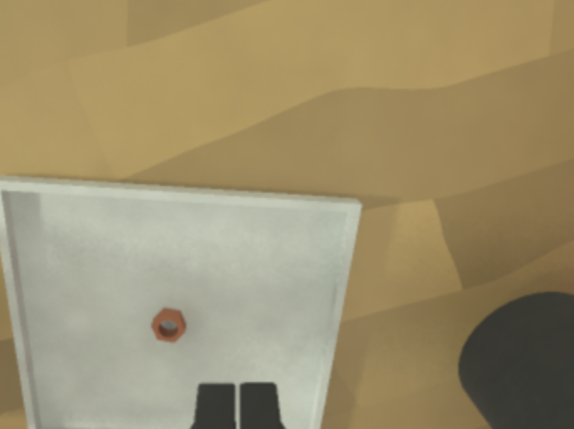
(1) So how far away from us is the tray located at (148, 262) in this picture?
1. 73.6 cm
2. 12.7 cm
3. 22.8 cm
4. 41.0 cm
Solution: 3.
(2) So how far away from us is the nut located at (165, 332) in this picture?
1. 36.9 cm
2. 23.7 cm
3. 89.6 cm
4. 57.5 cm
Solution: 2.
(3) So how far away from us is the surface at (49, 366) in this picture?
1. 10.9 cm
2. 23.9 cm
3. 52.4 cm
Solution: 2.
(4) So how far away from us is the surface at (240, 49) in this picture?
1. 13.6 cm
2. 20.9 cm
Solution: 2.
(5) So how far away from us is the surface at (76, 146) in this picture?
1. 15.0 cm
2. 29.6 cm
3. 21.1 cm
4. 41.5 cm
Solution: 3.
